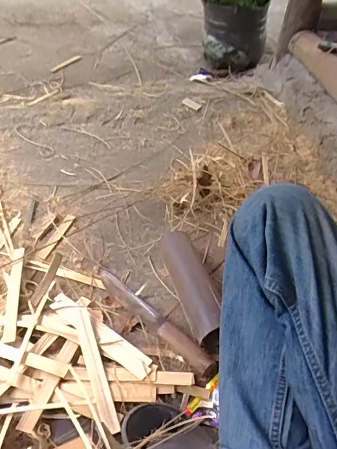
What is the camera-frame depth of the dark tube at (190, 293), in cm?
79.7
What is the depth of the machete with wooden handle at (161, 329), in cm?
76.5
